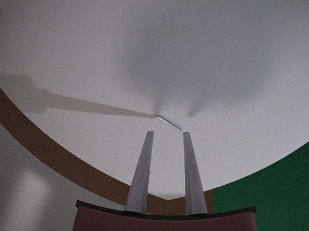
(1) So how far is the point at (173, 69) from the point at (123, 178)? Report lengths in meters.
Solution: 0.263 m.
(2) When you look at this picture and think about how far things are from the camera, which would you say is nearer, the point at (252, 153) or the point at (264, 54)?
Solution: The point at (264, 54).
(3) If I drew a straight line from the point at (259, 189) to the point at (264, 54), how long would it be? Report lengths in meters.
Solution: 0.533 m.
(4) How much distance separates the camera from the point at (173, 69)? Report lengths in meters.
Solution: 0.118 m.
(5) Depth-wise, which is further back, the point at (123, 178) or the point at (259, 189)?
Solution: The point at (259, 189).
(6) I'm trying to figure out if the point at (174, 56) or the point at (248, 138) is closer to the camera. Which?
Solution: The point at (174, 56).
